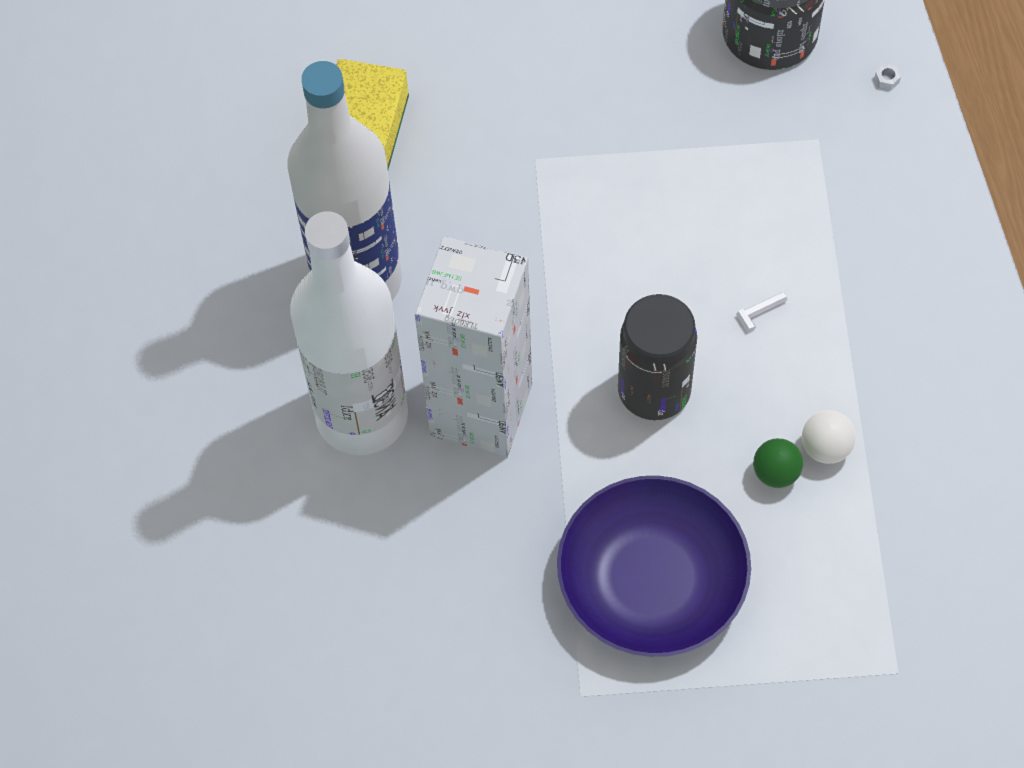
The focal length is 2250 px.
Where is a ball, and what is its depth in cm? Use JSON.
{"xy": [778, 463], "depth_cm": 177.5}
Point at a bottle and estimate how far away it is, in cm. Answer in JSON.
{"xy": [348, 344], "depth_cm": 165.7}
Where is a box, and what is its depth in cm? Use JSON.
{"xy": [475, 345], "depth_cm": 165.7}
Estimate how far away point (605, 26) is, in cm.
200.6
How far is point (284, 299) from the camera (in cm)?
189.3
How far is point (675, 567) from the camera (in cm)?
177.5
